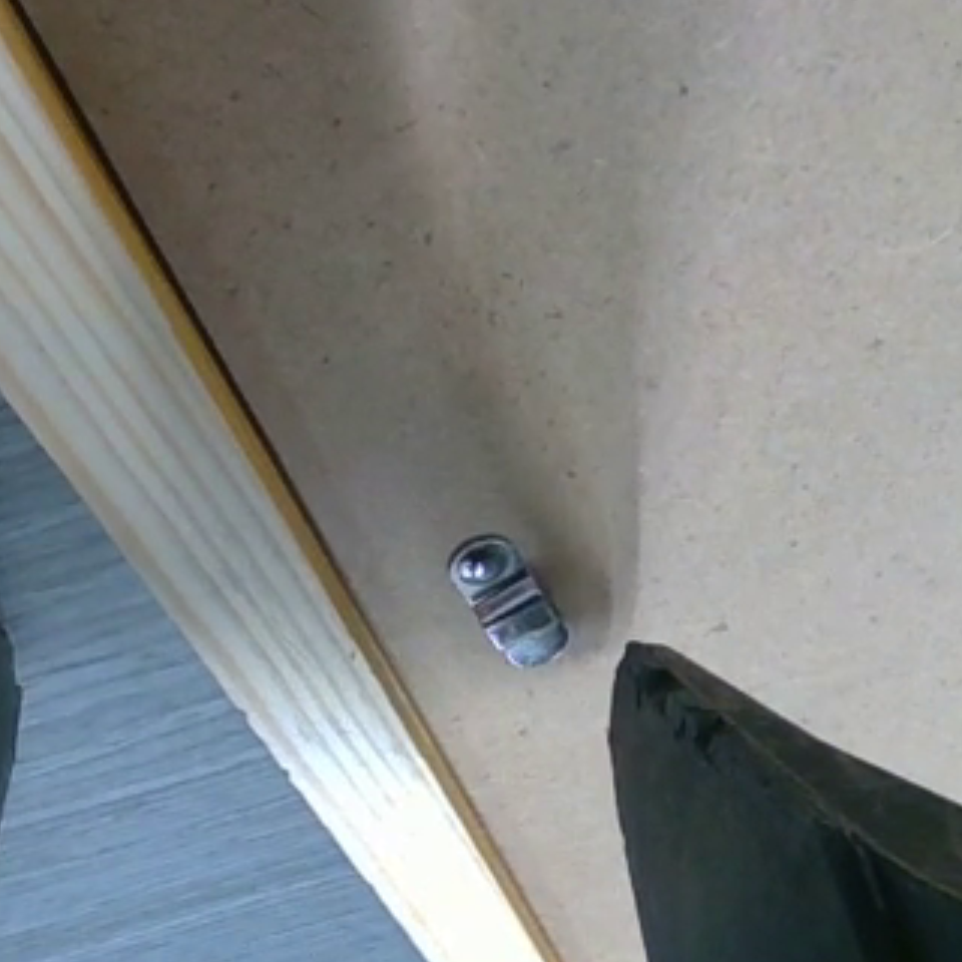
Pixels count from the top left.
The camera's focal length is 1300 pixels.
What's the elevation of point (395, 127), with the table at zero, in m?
About 0.000 metres.
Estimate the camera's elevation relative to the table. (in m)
About 0.099 metres.
